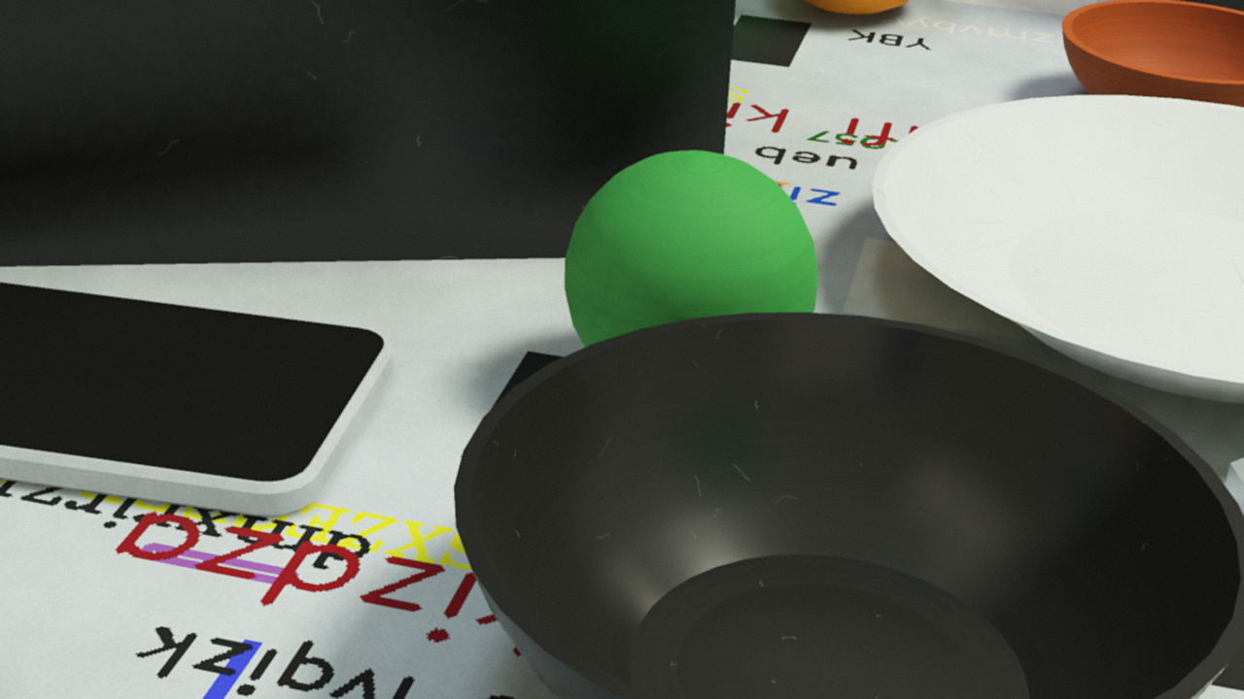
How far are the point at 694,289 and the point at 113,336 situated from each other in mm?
136

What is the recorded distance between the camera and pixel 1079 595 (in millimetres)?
325

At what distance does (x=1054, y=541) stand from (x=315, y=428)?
15.2cm

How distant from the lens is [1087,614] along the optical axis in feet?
1.054

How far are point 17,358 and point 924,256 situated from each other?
0.689ft

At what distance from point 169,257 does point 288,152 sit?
42 mm

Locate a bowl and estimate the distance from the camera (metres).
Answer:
[1158,49], 0.603 metres

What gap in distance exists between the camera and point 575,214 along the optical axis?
1.528 feet

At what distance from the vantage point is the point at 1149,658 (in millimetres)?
299

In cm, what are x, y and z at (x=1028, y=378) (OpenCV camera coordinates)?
(7.8, 0.6, 34.5)

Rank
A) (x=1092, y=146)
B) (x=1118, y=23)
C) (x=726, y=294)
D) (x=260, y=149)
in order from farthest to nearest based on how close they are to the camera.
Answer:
(x=1118, y=23) → (x=1092, y=146) → (x=260, y=149) → (x=726, y=294)

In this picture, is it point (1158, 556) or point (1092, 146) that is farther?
point (1092, 146)

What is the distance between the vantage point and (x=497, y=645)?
0.329 metres

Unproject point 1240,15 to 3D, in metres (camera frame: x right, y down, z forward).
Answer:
(0.205, -0.111, 0.594)

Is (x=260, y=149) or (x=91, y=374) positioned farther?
(x=260, y=149)

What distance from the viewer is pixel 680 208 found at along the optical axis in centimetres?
37.6

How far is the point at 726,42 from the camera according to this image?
0.452 metres

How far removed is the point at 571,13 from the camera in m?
0.439
